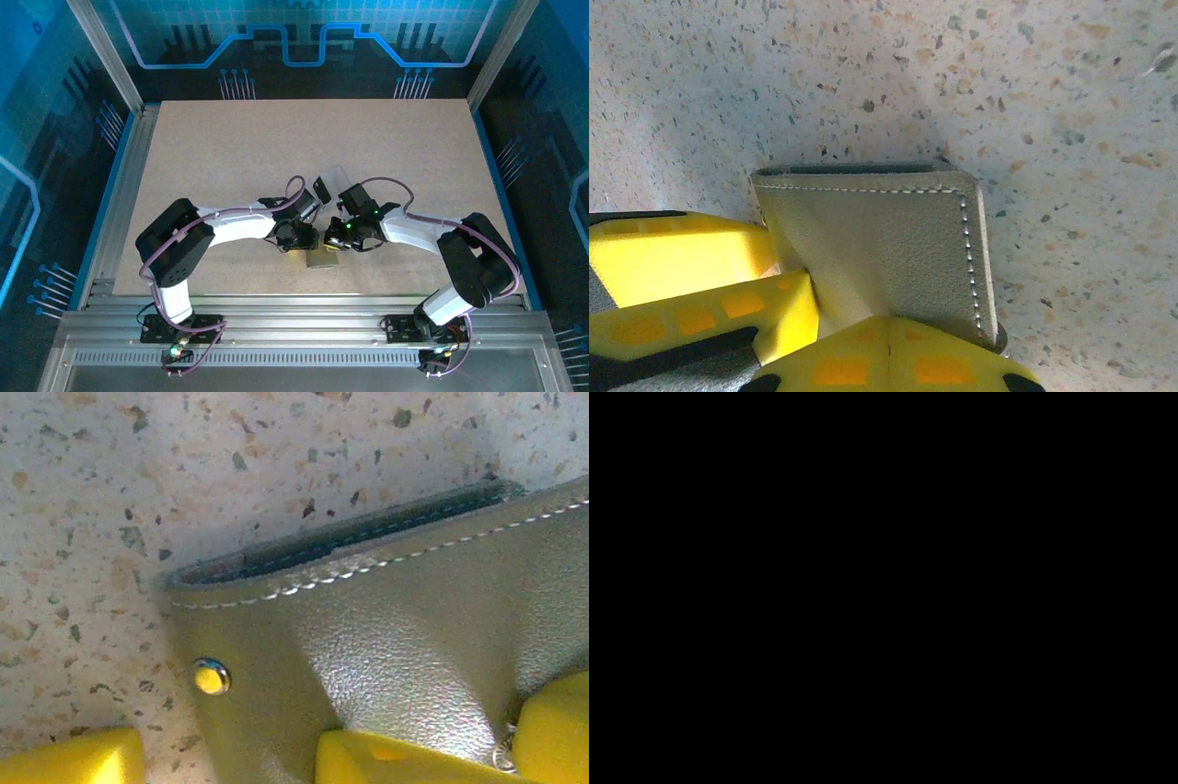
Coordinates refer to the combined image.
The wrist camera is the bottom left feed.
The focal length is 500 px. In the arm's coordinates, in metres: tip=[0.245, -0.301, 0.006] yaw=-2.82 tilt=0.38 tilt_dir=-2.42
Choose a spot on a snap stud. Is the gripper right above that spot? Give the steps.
Snap stud: pixel (211, 675)
Going straight down, the gripper lands at: (233, 748)
Offset right in the picture ≈ -0.007 m
Offset up in the picture ≈ 0.021 m
Picture right, in the arm's axes = (cos(yaw), sin(yaw)) = (cos(-2.82), sin(-2.82)) = (-0.949, -0.316)
Picture up, in the arm's axes = (-sin(yaw), cos(yaw)) = (0.316, -0.949)
Move = offset right · picture right + offset up · picture up = -0.007 · (-0.949, -0.316) + 0.021 · (0.316, -0.949) = (0.013, -0.018) m
New position = tip + move = (0.245, -0.301) + (0.013, -0.018) = (0.258, -0.319) m
Distance to move = √(0.013² + (-0.018)²) = 0.022 m
Lined up (within 0.02 m)? 0.022 ≥ 0.02, so no
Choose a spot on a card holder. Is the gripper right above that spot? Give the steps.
Card holder: pixel (432, 618)
Going straight down, the gripper lands at: (233, 748)
Offset right in the picture ≈ 0.030 m
Offset up in the picture ≈ 0.028 m
Picture right, in the arm's axes = (cos(yaw), sin(yaw)) = (cos(-2.82), sin(-2.82)) = (-0.949, -0.316)
Picture up, in the arm's axes = (-sin(yaw), cos(yaw)) = (0.316, -0.949)
Move = offset right · picture right + offset up · picture up = 0.030 · (-0.949, -0.316) + 0.028 · (0.316, -0.949) = (-0.020, -0.036) m
New position = tip + move = (0.245, -0.301) + (-0.020, -0.036) = (0.225, -0.337) m
Distance to move = √((-0.020)² + (-0.036)²) = 0.041 m
Lined up (within 0.02 m)? 0.041 ≥ 0.02, so no
